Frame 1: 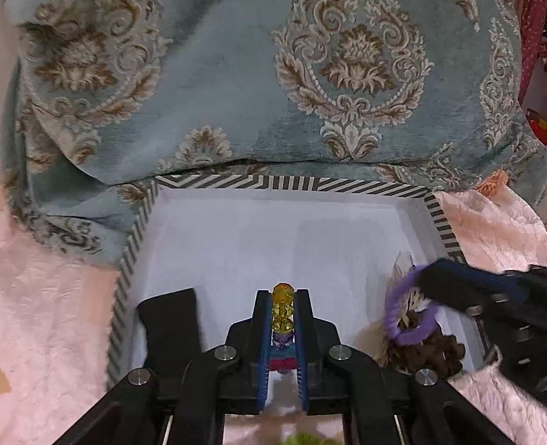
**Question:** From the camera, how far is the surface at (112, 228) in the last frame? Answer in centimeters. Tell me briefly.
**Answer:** The surface at (112, 228) in the last frame sits about 27.3 cm away.

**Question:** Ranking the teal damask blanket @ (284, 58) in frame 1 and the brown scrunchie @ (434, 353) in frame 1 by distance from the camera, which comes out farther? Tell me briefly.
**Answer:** That's the teal damask blanket.

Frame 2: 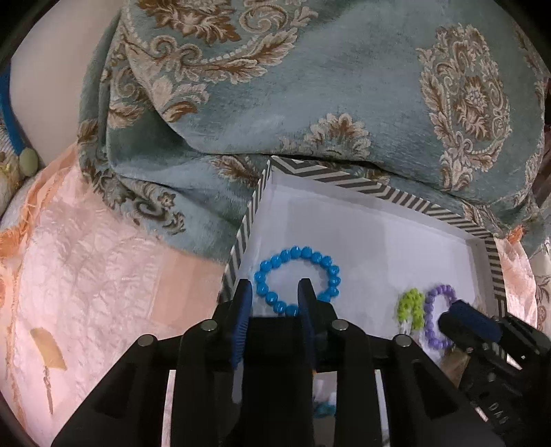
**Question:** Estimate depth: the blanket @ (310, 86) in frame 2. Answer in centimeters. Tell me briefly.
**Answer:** It's about 15.5 cm away.

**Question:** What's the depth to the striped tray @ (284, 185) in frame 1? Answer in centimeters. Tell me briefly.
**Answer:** Around 30.5 cm.

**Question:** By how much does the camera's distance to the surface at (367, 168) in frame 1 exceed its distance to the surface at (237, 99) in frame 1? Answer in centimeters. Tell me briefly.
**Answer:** Looks like 5.9 cm.

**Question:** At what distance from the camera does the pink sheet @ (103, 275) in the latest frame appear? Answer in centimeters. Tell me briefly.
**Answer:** 14.6 cm from the camera.

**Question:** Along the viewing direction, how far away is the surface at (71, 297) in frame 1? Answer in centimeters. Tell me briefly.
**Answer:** 22.6 cm from the camera.

